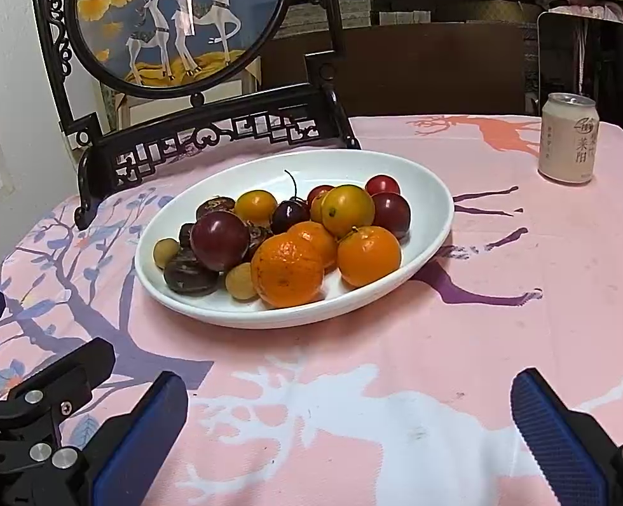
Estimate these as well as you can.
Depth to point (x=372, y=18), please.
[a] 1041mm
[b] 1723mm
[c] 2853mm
[a]
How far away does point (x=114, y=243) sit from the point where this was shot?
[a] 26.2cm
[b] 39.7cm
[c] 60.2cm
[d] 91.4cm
[b]
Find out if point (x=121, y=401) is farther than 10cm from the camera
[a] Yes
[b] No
[a]
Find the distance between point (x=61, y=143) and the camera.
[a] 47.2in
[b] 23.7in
[a]
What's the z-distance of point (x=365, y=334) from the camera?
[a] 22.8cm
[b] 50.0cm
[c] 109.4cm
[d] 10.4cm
[a]
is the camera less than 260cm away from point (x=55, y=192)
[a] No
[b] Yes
[b]
